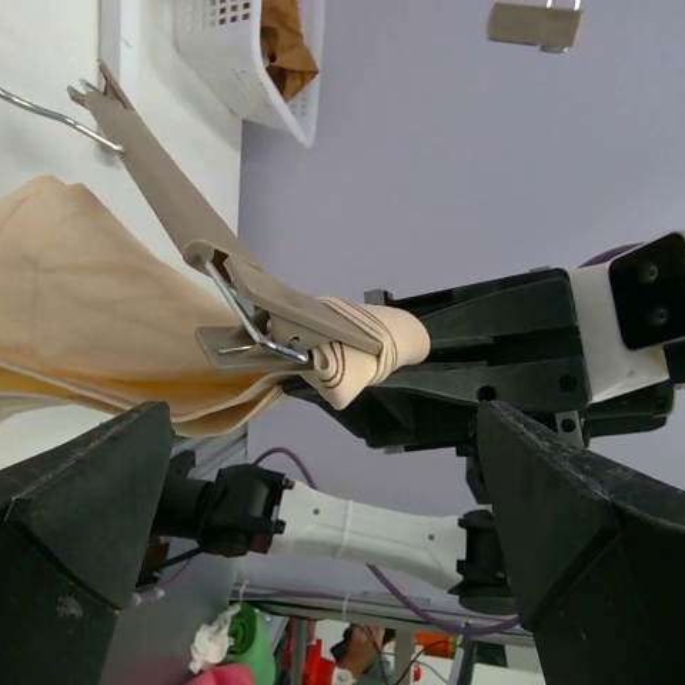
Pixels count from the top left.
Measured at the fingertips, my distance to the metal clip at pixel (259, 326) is 4.1 centimetres.
